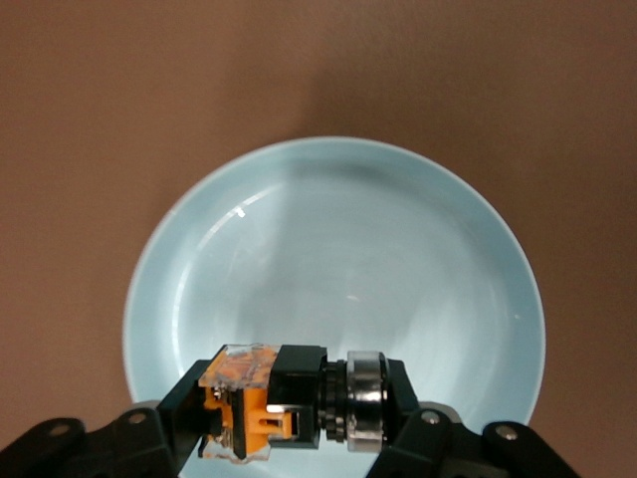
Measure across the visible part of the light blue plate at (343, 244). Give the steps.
Real size ≈ 17.1 cm
Edge pixels: (141, 260), (538, 295)
Size in the image = √((538 - 141)² + (295 - 260)²) = 399 px
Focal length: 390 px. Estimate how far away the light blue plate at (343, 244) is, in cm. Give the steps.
Depth = focal length × real size / size in the image = 390 × 17.1 / 399 = 16.7 cm
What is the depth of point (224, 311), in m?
0.186
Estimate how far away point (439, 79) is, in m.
0.175
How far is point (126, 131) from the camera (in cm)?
18.2
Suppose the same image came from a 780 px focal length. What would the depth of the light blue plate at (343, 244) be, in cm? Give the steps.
Depth = focal length × real size / size in the image = 780 × 17.1 / 399 = 33.4 cm
